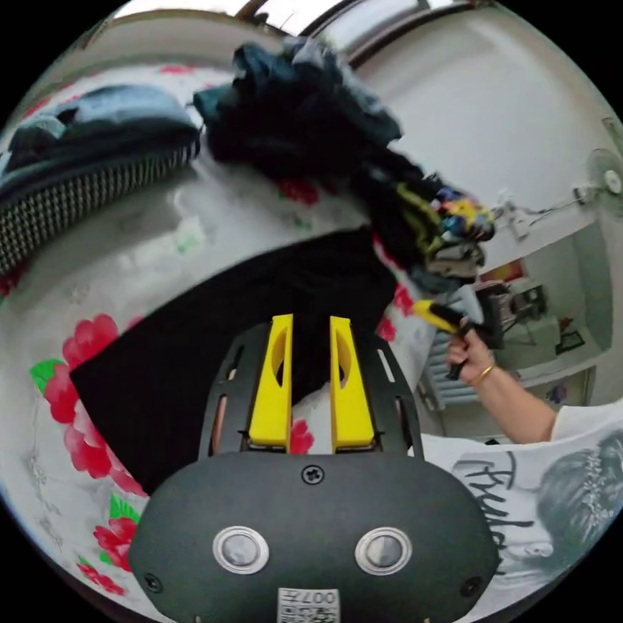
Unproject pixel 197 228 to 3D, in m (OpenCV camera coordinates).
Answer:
(-0.171, -0.124, 0.262)

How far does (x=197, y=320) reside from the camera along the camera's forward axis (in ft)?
0.710

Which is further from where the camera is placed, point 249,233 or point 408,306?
point 408,306

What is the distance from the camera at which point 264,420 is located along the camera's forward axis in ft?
0.212

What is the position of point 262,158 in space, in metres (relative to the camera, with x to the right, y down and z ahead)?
(-0.111, -0.340, 0.372)

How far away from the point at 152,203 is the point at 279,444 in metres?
0.356

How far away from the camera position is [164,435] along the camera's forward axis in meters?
0.152

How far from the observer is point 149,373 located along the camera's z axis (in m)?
0.167

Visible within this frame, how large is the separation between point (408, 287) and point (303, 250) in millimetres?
421

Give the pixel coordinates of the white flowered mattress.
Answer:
(114, 255)

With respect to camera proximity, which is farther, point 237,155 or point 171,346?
point 237,155

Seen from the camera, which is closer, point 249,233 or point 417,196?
point 249,233

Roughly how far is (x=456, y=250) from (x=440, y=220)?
104 millimetres

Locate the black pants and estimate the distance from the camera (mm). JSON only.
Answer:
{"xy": [243, 305], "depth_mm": 255}

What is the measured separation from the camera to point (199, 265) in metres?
0.248

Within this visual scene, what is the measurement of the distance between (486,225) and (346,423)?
747 millimetres

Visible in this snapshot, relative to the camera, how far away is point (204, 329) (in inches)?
8.58

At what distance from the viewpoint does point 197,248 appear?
0.252 meters

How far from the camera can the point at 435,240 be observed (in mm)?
513
